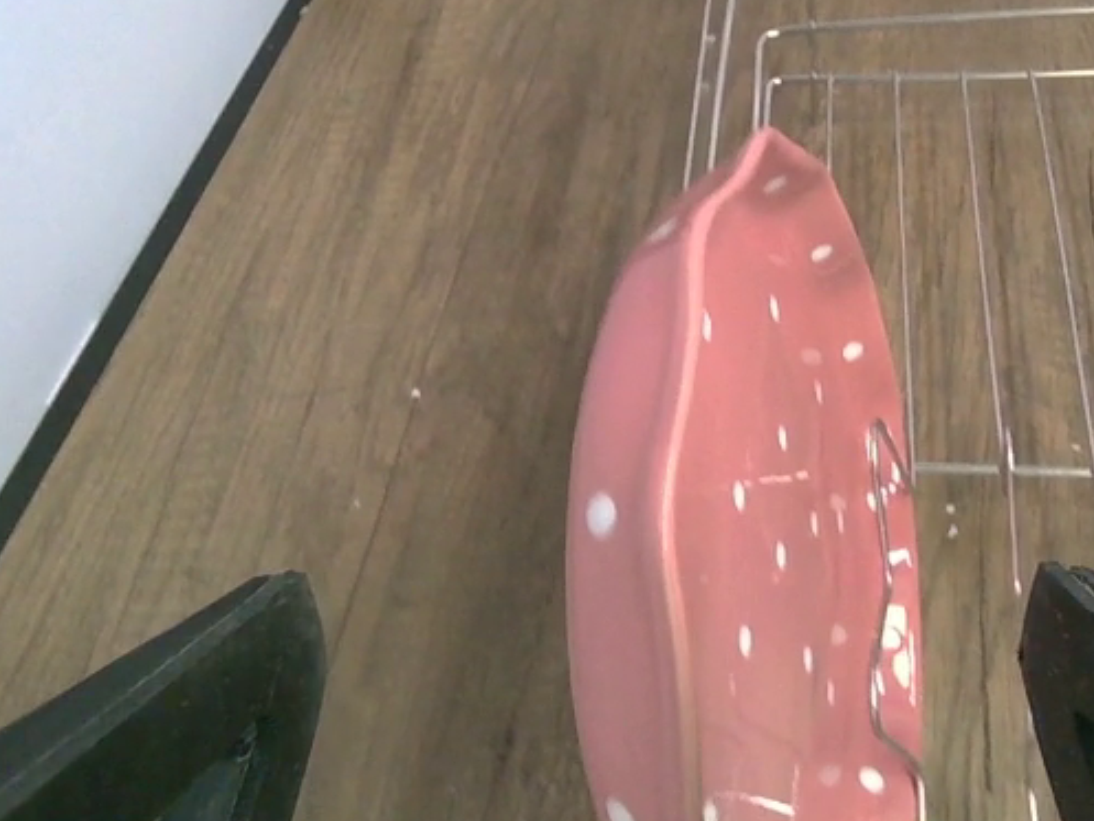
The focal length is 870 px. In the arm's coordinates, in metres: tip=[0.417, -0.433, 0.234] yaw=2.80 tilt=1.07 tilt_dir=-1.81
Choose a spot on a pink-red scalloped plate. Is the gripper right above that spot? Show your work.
Pink-red scalloped plate: pixel (729, 555)
Where the gripper would land: (714, 691)
Gap right in the picture ≈ -0.002 m
Gap up in the picture ≈ 0.034 m
Picture right, in the arm's axes = (cos(yaw), sin(yaw)) = (cos(2.80), sin(2.80)) = (-0.942, 0.335)
Picture up, in the arm's axes = (-sin(yaw), cos(yaw)) = (-0.335, -0.942)
Move = gap right × picture right + gap up × picture up = -0.002 × (-0.942, 0.335) + 0.034 × (-0.335, -0.942) = (-0.010, -0.033) m
Goal = tip + move = (0.417, -0.433) + (-0.010, -0.033) = (0.407, -0.466) m
Length of the move = √((-0.010)² + (-0.033)²) = 0.034 m
Lined up (within 0.02 m)? 0.034 ≥ 0.02, so no
